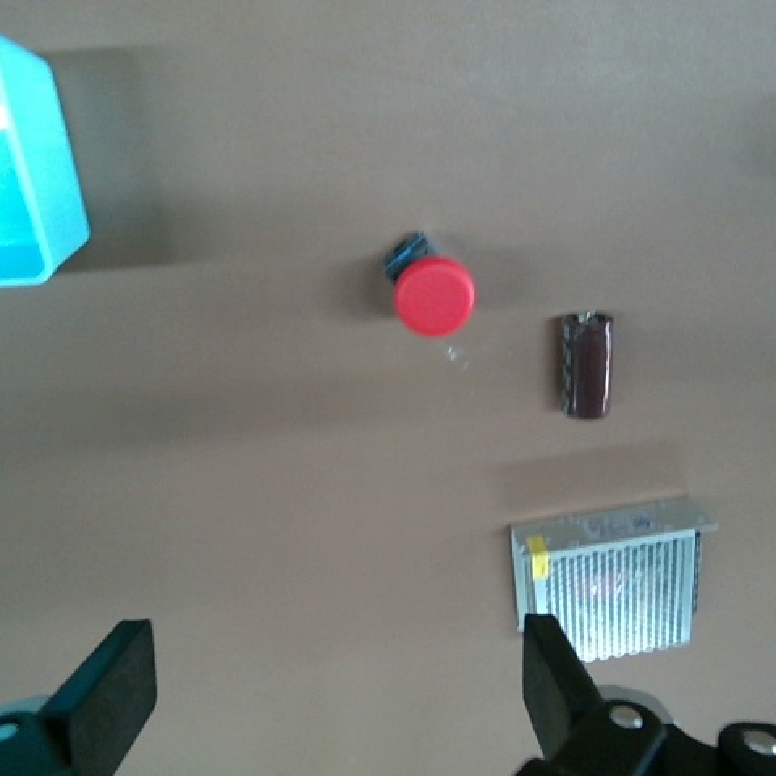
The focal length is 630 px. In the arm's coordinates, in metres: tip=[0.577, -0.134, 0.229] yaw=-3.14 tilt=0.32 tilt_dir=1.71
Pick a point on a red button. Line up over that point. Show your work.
Red button: at (435, 295)
Spot straight below the gripper: (346, 347)
Error right in the picture: about 0.044 m
Error up in the picture: about 0.050 m
Picture right, in the arm's axes = (cos(yaw), sin(yaw)) = (cos(-3.14), sin(-3.14)) = (-1.000, -0.002)
Picture up, in the arm's axes = (-sin(yaw), cos(yaw)) = (0.002, -1.000)
Move = error right * picture right + error up * picture up = 0.044 * (-1.000, -0.002) + 0.050 * (0.002, -1.000) = (-0.044, -0.050) m
Target = tip + move = (0.577, -0.134) + (-0.044, -0.050) = (0.533, -0.184) m
Distance to move = sqrt((-0.044)^2 + (-0.050)^2) = 0.067 m
Lined up to begin with (within 0.02 m)? 0.067 >= 0.02, so no
